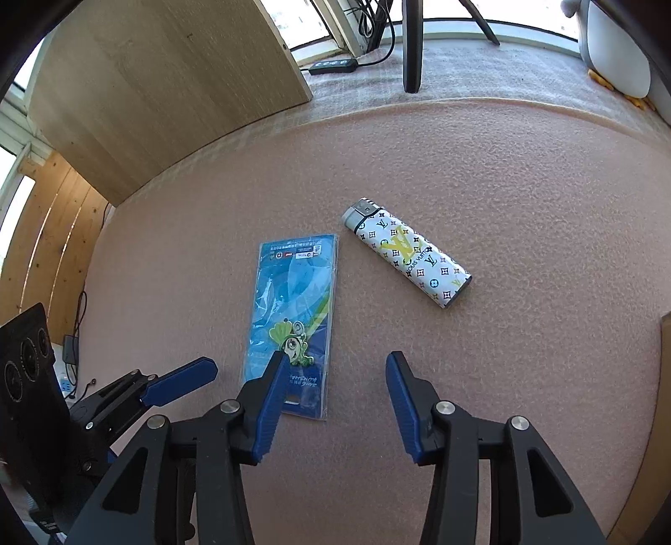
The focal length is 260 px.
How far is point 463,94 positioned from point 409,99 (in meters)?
0.05

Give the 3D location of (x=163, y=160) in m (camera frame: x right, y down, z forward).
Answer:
(-0.283, -0.214, 0.314)

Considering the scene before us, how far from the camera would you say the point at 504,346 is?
0.11 meters

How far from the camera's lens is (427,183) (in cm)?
14.8

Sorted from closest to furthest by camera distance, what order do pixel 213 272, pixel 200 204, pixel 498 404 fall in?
pixel 498 404, pixel 213 272, pixel 200 204

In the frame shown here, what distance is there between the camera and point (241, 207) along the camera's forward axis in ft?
0.69

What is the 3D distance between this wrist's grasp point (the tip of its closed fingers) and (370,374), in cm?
1.8

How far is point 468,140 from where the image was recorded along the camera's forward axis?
145 mm

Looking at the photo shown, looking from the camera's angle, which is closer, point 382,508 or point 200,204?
point 382,508

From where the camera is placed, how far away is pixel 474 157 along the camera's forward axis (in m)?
0.14

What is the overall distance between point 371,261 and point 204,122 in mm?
301

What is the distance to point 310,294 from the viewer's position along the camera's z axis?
0.15 metres

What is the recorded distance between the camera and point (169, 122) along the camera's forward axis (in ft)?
0.81

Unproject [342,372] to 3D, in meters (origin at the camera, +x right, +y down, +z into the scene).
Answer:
(0.003, 0.044, 0.137)

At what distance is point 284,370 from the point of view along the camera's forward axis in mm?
105

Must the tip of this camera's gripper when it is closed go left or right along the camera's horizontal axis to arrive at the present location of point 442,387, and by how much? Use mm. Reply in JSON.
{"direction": "right", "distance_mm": 51}

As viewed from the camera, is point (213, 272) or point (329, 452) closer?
point (329, 452)

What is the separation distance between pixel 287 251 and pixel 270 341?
59mm

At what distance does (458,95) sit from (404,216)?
0.473 feet

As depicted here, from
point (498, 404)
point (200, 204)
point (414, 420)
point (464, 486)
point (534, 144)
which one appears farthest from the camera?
point (200, 204)

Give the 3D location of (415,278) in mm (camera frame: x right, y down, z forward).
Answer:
(40, -6, 127)

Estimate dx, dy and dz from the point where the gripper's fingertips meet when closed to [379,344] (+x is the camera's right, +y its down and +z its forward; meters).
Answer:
(0.021, -0.008, 0.005)

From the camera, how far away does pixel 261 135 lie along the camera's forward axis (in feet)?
0.79

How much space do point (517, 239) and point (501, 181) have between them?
0.04 meters

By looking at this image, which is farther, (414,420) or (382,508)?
(382,508)

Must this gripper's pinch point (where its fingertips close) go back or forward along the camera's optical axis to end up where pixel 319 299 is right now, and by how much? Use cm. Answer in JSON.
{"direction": "forward", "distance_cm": 1.9}

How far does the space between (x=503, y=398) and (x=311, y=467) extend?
11.3cm
